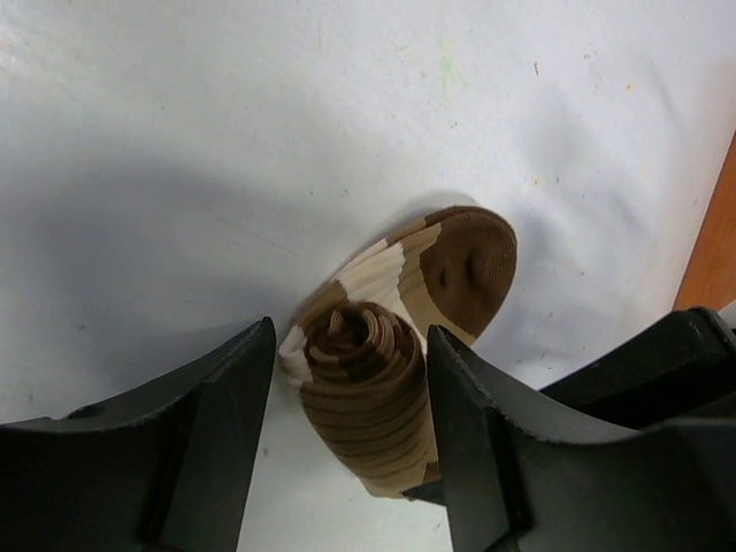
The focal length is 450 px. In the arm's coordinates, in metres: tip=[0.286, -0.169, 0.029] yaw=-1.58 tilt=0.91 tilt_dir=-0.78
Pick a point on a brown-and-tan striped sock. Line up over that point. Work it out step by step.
Brown-and-tan striped sock: at (353, 347)
Where the gripper would land: (348, 332)
Gap right in the image ≈ -0.002 m
Gap up in the image ≈ -0.004 m
Image right, in the arm's axes = (cos(yaw), sin(yaw)) = (cos(-1.58), sin(-1.58)) = (-0.009, -1.000)
Image up, in the arm's axes = (-sin(yaw), cos(yaw)) = (1.000, -0.009)
Move = gap right · image right + gap up · image up = -0.002 · (-0.009, -1.000) + (-0.004) · (1.000, -0.009) = (-0.004, 0.002) m
New position = tip + move = (0.286, -0.169) + (-0.004, 0.002) = (0.282, -0.167) m
Distance to move = √((-0.004)² + 0.002²) = 0.004 m
Lined up before moving (within 0.02 m)? 0.004 < 0.02, so yes
